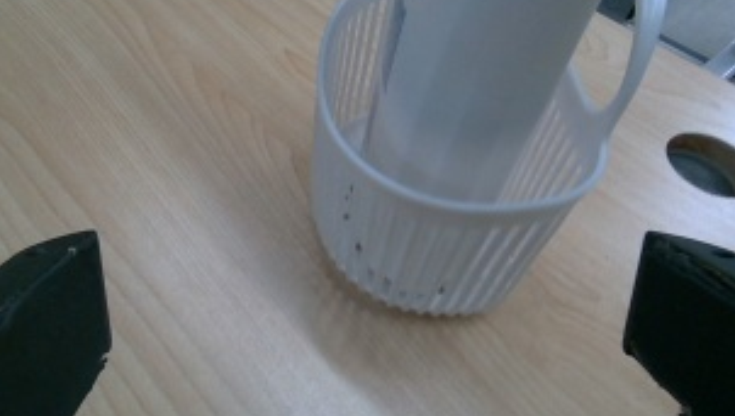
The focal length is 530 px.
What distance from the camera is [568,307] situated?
252 millimetres

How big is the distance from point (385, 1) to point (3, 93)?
225 millimetres

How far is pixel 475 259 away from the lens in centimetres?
18.9

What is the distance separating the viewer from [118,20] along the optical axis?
335mm

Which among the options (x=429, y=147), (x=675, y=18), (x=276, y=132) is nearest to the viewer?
(x=429, y=147)

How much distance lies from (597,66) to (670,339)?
1.046 ft

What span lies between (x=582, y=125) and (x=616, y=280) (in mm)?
109

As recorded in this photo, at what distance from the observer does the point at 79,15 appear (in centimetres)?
33.3

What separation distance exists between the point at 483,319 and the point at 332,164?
0.359ft

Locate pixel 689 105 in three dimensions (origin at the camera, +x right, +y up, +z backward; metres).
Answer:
(0.201, 0.064, -0.351)

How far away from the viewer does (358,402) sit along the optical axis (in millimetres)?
212

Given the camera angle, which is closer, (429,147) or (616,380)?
(429,147)

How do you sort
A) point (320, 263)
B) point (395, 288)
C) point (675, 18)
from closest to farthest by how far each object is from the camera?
point (395, 288) → point (320, 263) → point (675, 18)

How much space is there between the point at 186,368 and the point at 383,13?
17.2 cm

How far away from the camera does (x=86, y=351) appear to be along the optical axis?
0.07 metres

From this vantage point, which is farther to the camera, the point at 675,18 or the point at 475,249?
the point at 675,18

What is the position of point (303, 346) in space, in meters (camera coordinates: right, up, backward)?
(-0.028, -0.059, -0.222)

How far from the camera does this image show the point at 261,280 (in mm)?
237

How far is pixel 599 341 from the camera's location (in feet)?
0.80

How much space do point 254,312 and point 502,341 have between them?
0.11 meters

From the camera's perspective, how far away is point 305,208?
26.5cm

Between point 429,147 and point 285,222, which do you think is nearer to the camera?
point 429,147

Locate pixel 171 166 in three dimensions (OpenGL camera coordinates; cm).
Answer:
(-10.3, 2.2, -26.9)
